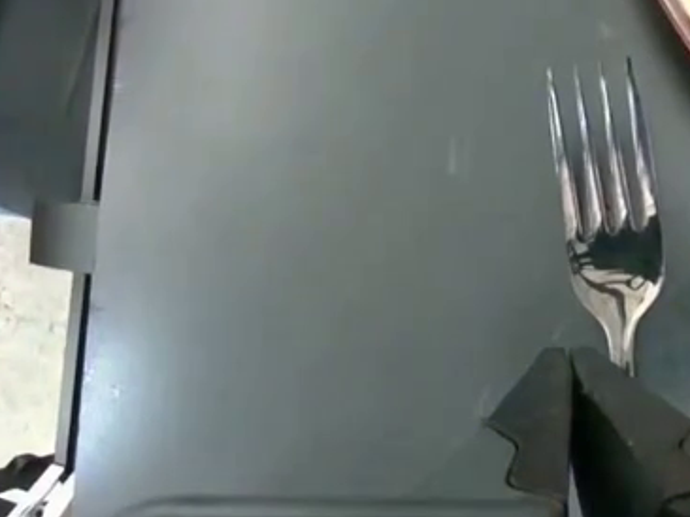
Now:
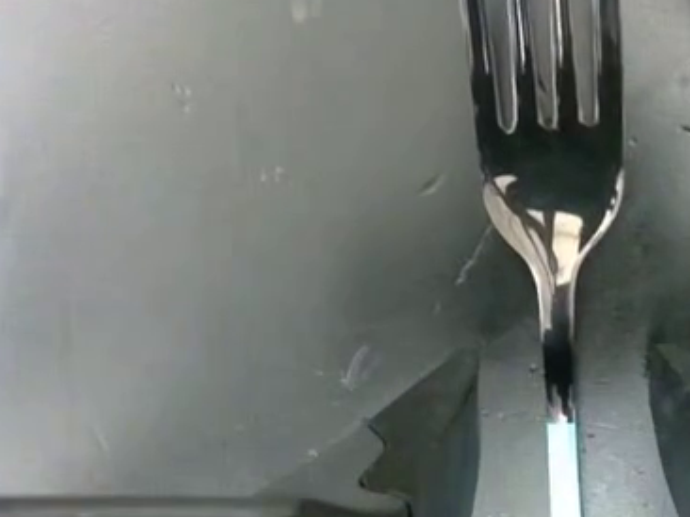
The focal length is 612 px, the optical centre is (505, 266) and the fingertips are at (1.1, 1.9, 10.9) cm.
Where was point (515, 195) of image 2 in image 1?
[593, 276]
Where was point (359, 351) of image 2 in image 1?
[487, 387]
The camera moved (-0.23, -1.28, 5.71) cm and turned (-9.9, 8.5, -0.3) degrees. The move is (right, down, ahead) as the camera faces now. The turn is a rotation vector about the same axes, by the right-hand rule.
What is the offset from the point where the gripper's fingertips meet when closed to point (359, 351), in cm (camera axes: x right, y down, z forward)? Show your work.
Same point in image 1: (487, 387)
Lens distortion: small
Corrected for the turn = (487, 387) rotated by (9.9, -8.5, 0.3) degrees = (396, 280)
Parallax in y = 280 - 351 = -71 px
Pixels from centre = 280 - 266 = 14 px
Depth = (focal length × move down - pixels from centre × move ahead) / parallax = (612 × (-1.28) - 14 × 5.71) / (-71) = (-783.36 - 79.94) / (-71) = -863.3 / (-71) = 12.2 cm
Right of the camera = (x - centre x) × depth / focal length = (359 - 505) × 12.2 / 612 = -2.9 cm
Down from the camera = (y - centre y) × depth / focal length = (351 - 266) × 12.2 / 612 = 1.7 cm
From the fingertips = (right, down, depth) - fingertips = (-2.9, 1.7, 12.2) - (1.1, 1.9, 10.9) = (-4.0, -0.2, 1.3) cm
Is that point where the fingertips would close? maybe
